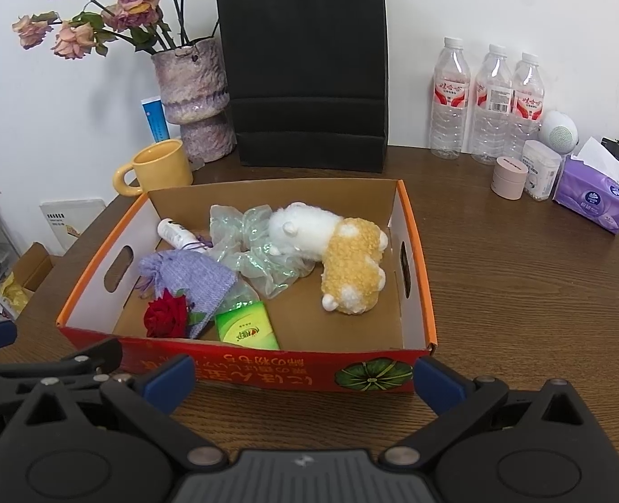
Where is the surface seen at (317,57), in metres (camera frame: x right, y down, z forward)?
(0.012, -0.287, 0.435)

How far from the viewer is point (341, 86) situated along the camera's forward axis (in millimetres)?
456

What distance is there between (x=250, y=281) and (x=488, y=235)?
12.22 inches

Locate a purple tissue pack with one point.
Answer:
[591, 199]

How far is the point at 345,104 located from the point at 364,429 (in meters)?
0.433

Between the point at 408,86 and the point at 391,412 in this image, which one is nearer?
the point at 391,412

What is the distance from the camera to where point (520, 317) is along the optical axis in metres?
0.299

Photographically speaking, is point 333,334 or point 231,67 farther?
point 231,67

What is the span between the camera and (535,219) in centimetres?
42.2

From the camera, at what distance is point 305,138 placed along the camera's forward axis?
52.8 centimetres

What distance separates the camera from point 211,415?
0.829 feet

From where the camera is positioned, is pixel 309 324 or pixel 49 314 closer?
pixel 309 324

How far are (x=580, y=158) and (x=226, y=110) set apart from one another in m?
0.659

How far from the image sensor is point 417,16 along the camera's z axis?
0.450 m

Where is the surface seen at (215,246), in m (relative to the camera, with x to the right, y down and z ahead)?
(-0.107, -0.006, 0.371)

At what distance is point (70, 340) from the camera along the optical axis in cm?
25.7

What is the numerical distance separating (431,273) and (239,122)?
397mm

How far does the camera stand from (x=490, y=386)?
7.5 cm
